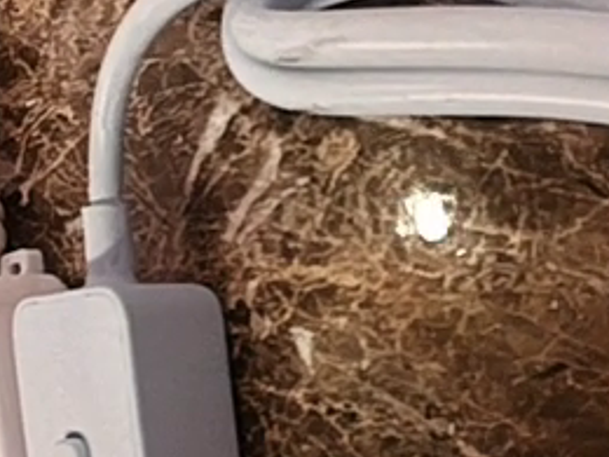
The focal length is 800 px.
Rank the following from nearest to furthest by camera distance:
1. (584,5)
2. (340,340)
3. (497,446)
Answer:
(584,5), (497,446), (340,340)

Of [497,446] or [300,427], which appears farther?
[300,427]

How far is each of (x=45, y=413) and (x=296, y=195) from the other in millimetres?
69

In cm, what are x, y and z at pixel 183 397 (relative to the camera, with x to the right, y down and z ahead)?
(-2.3, 3.1, 14.6)

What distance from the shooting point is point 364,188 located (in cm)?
14.0

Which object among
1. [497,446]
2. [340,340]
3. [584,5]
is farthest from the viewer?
[340,340]

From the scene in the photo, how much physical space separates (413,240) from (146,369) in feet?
0.173

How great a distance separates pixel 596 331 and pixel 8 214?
0.168 metres

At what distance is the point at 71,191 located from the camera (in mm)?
199

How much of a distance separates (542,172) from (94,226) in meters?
0.091

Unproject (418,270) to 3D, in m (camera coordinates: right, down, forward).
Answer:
(0.019, 0.007, 0.133)

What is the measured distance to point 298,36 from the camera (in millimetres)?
109

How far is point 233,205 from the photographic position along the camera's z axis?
6.35 inches

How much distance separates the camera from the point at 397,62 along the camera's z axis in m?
0.100

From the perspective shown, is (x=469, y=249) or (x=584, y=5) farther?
(x=469, y=249)

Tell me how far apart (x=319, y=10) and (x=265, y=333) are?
64mm

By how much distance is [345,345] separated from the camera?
0.143 meters

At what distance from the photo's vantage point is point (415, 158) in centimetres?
13.4

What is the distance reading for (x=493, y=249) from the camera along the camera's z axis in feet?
0.407

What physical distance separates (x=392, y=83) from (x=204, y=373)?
0.236ft

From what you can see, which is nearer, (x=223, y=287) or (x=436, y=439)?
(x=436, y=439)

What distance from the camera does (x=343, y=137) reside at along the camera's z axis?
0.143m

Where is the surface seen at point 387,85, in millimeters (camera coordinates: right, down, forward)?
(11, -19, 107)
